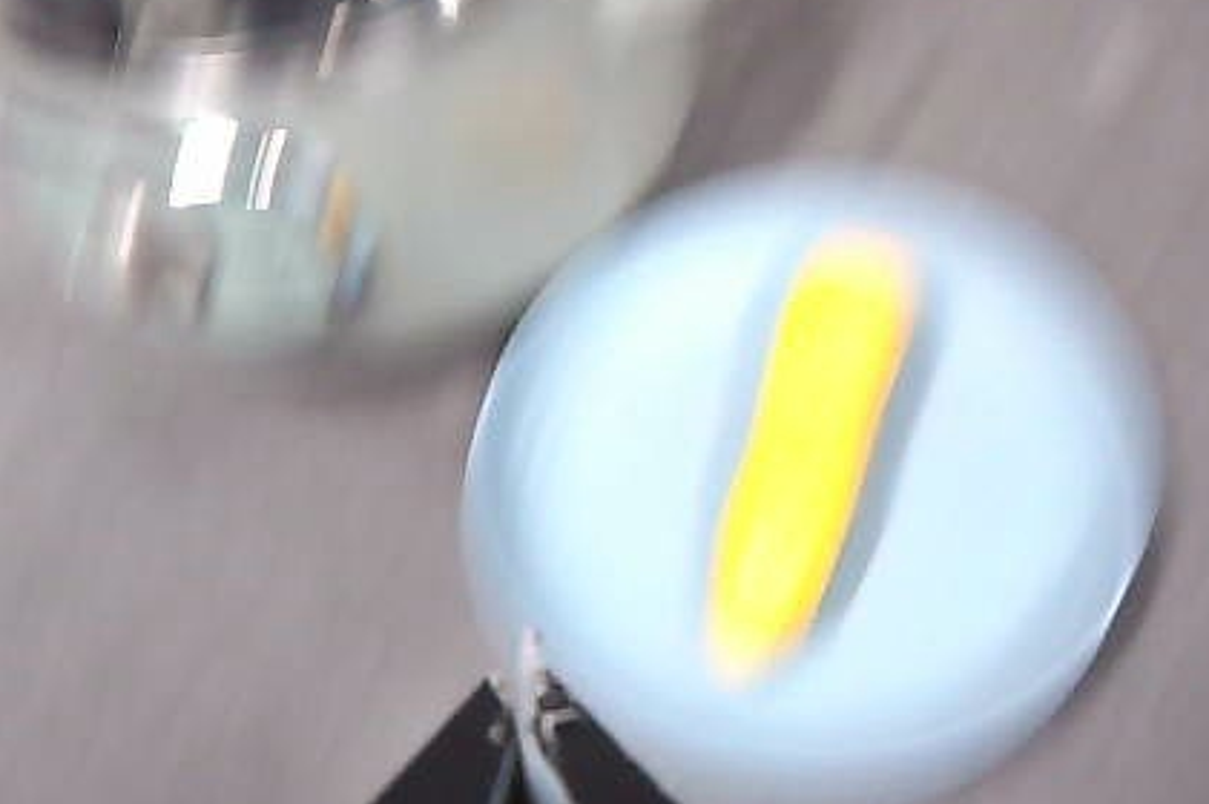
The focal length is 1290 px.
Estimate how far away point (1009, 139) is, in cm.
47.4
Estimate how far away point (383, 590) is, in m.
0.42
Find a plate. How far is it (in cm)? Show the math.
Location: (1020, 610)
Edges: (566, 270), (1071, 691)
Size in pixels = √((1071 − 566)² + (691 − 270)²) = 657 px
True size ≈ 20.4 cm
Depth = focal length × true size ÷ size in pixels = 1290 × 20.4 ÷ 657 = 40.1 cm
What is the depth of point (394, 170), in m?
0.37
